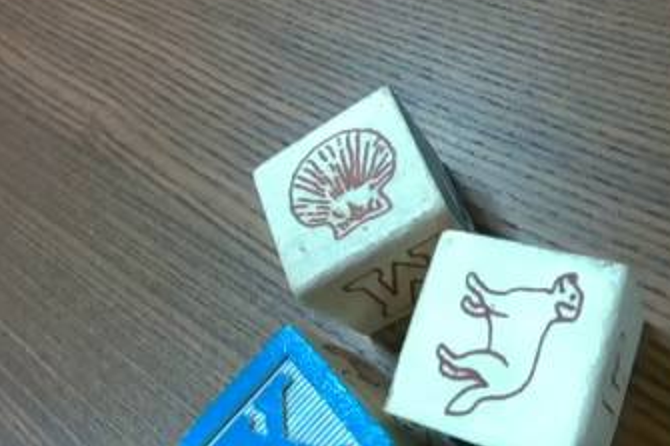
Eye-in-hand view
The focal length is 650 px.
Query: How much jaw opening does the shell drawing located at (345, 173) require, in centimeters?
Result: 2.1 centimeters
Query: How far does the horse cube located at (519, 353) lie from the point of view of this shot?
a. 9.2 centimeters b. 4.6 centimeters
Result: a. 9.2 centimeters
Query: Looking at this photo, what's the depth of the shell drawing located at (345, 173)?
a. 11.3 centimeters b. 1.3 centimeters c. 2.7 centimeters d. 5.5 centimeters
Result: a. 11.3 centimeters
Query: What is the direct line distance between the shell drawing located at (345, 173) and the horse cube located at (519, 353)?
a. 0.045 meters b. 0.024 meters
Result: a. 0.045 meters
